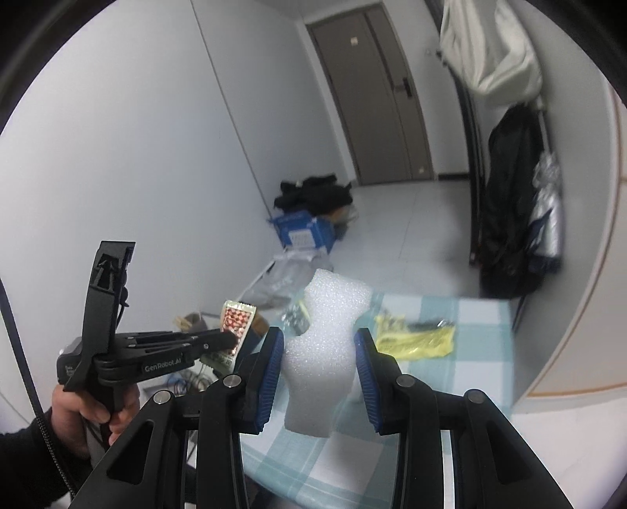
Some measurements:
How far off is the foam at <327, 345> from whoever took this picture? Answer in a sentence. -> The foam at <327, 345> has a depth from the camera of 11.9 cm.
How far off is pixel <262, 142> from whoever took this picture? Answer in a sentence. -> Pixel <262, 142> has a depth from the camera of 134.7 cm.
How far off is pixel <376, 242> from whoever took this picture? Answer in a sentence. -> Pixel <376, 242> has a depth from the camera of 145.7 cm.
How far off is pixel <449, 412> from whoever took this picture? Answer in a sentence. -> Pixel <449, 412> has a depth from the camera of 6.8 cm.
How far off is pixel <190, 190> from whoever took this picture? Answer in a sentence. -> Pixel <190, 190> has a depth from the camera of 95.8 cm.
